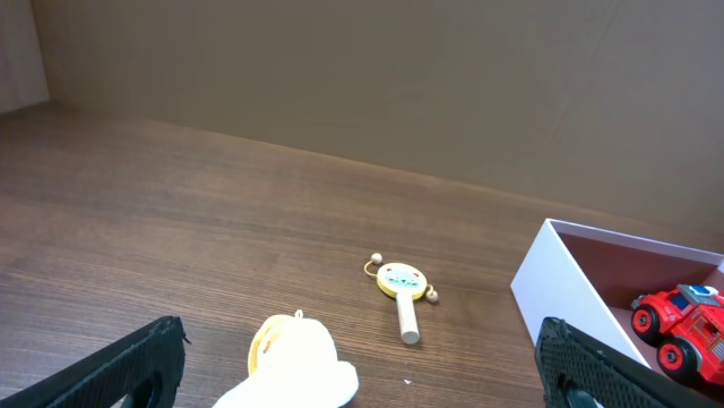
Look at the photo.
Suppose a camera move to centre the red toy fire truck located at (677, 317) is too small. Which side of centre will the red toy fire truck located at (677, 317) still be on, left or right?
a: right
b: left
a: right
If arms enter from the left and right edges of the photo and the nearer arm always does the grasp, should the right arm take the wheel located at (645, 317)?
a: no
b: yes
b: yes
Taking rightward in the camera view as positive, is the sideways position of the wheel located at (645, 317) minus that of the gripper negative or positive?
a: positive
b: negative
a: positive
